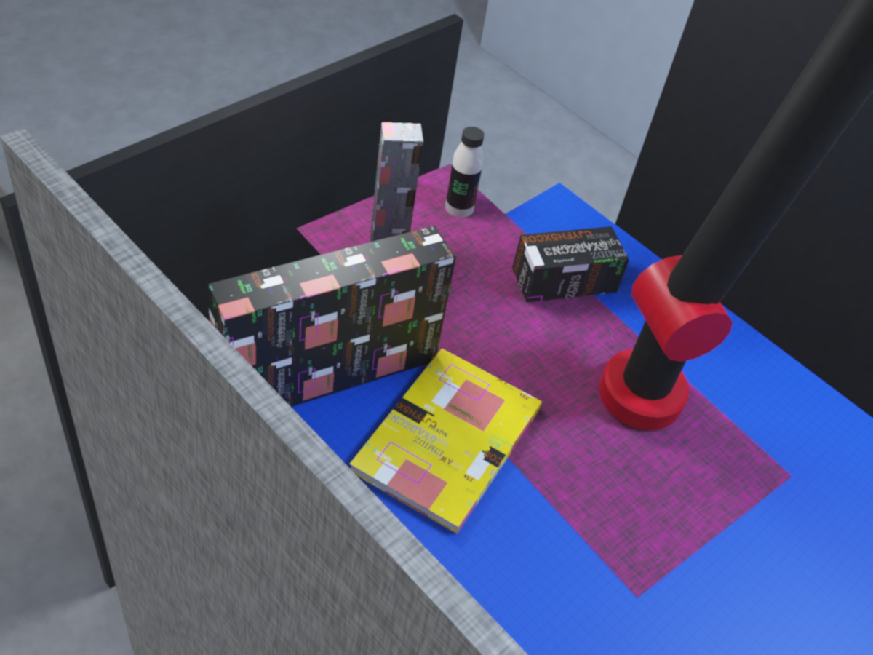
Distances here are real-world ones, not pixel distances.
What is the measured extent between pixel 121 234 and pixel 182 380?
11.8cm

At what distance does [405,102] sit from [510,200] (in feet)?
3.986

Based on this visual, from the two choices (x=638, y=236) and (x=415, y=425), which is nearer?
(x=415, y=425)

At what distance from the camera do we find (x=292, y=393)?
1.165m

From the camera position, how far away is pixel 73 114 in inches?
108.55

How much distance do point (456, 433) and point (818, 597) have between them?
44.4 cm

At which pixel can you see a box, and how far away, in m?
[396, 179], 1.262 m

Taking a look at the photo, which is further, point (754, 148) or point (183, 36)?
point (183, 36)

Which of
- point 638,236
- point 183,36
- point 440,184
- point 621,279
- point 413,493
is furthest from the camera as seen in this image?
point 183,36

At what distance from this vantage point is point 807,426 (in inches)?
49.86

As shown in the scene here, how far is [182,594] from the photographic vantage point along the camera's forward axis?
1.072 metres

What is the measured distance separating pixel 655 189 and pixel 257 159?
0.701 metres

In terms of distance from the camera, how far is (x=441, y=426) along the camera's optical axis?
1.176 m

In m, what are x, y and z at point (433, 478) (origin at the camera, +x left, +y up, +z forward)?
(0.003, -0.171, 1.127)

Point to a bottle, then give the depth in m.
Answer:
(465, 173), 1.381 m

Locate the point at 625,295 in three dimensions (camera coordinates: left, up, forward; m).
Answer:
(-0.262, 0.044, 1.380)

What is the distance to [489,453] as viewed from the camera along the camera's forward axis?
1.160 metres

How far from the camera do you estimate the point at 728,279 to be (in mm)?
1065

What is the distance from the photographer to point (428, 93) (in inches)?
62.59
